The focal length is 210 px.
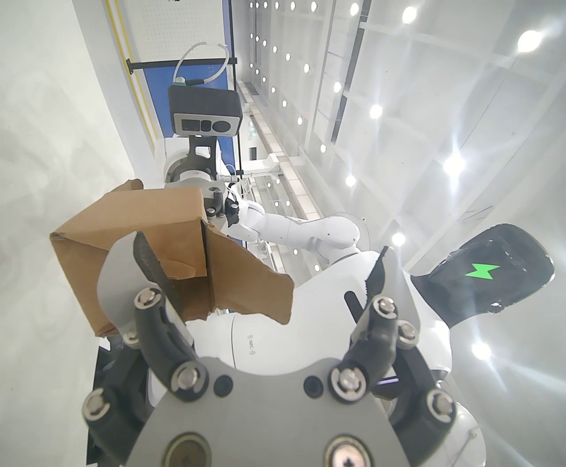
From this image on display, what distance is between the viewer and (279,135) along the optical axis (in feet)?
23.77

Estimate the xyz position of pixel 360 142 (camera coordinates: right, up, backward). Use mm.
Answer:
(2085, 2206, -4837)

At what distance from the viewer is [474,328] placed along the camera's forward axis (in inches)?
118.81

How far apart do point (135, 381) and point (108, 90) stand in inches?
100.02

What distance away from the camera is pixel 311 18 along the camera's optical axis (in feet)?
16.12

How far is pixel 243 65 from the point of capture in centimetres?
680.2

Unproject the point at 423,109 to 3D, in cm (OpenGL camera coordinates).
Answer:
(269.6, 224.4, -353.6)

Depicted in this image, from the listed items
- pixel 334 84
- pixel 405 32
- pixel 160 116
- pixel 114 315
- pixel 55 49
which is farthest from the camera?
pixel 334 84

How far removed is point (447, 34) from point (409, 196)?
2.65 m

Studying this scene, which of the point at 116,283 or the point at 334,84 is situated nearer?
the point at 116,283

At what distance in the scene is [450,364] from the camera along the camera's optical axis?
1.230ft

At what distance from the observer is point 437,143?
11.491 ft

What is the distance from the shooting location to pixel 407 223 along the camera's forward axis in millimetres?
4283

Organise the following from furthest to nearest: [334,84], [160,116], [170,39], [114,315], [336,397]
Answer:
[334,84], [160,116], [170,39], [114,315], [336,397]

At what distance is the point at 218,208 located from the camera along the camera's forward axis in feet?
0.73

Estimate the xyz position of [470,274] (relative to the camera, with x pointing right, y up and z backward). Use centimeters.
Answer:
(43.5, -8.0, -43.7)

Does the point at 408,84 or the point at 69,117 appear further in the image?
the point at 408,84

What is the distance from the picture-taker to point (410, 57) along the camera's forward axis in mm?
3449

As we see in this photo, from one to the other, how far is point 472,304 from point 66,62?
90.0 cm

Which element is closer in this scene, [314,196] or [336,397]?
[336,397]

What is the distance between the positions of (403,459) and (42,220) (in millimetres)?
375

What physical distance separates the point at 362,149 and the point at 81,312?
218.94 inches

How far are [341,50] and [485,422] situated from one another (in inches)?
301.18
